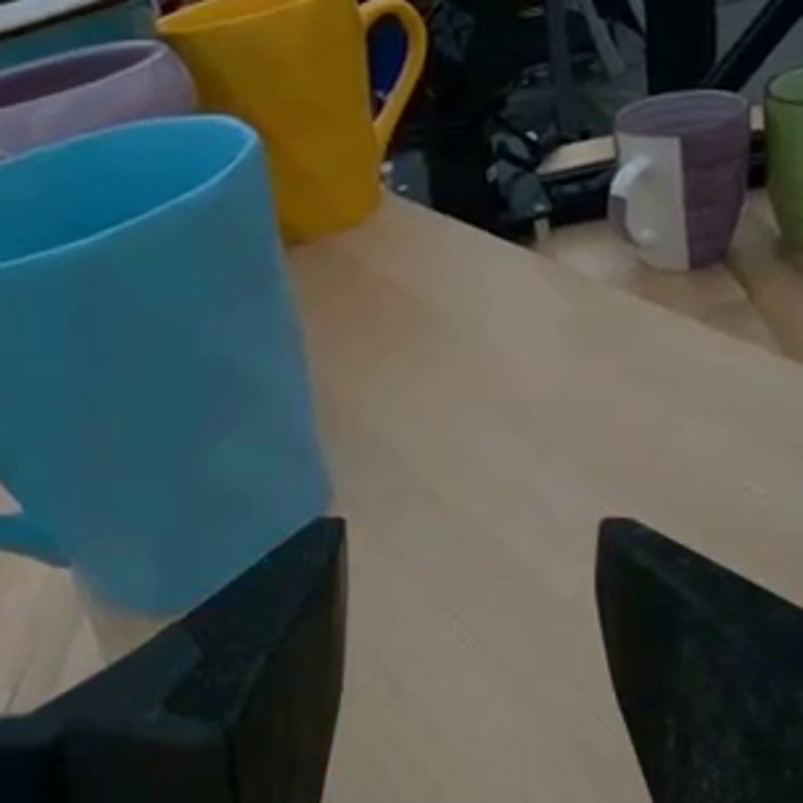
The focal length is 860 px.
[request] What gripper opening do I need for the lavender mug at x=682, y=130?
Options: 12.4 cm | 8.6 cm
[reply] 8.6 cm
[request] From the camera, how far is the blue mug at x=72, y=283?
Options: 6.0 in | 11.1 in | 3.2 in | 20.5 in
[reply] 6.0 in
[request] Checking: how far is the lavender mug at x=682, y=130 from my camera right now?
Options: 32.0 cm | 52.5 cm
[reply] 52.5 cm
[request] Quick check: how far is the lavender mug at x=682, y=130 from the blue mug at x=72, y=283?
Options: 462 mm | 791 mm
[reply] 462 mm
